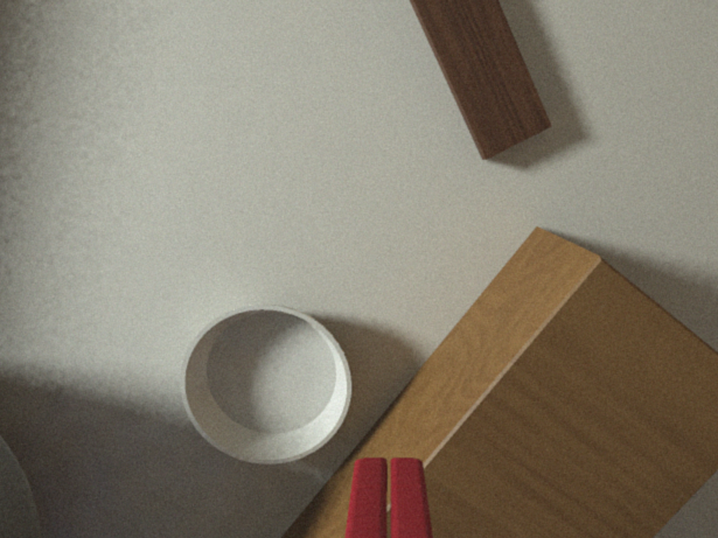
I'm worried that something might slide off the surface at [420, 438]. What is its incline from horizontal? 90°
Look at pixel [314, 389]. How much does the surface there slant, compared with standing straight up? 90°
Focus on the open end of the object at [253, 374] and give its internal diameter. 2.3 in
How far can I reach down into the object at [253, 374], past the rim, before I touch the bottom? 0.5 in
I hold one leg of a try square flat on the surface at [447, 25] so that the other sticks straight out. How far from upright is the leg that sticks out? 0°
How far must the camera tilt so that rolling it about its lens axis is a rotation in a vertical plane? 78°
